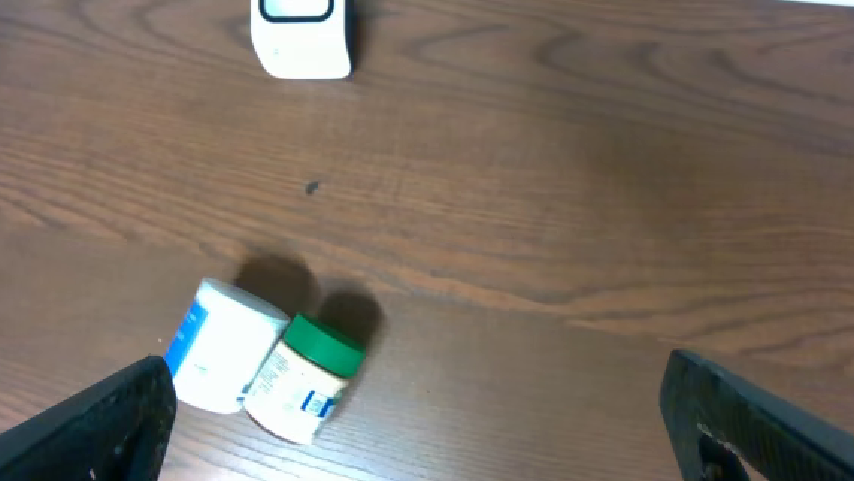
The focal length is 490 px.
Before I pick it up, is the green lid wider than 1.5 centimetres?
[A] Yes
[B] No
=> [A]
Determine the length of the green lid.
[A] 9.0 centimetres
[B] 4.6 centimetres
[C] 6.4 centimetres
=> [C]
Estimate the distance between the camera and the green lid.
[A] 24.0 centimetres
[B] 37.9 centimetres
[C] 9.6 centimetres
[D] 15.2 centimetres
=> [B]
